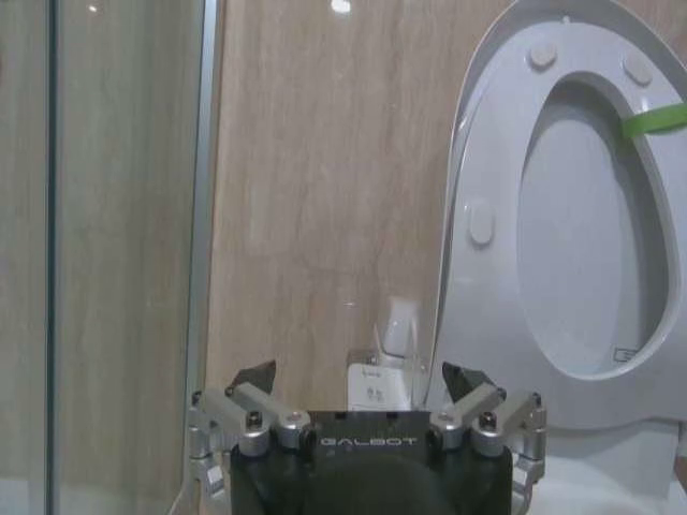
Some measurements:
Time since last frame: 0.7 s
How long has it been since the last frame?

0.7 s

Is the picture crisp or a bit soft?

A bit soft

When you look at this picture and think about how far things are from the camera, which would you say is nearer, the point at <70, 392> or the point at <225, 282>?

the point at <70, 392>

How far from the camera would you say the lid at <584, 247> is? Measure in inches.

19.6 inches

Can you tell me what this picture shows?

A robot gripper is in a bathroom beside a toilet with its seat raised, in front of a beige wall and a glass panel.

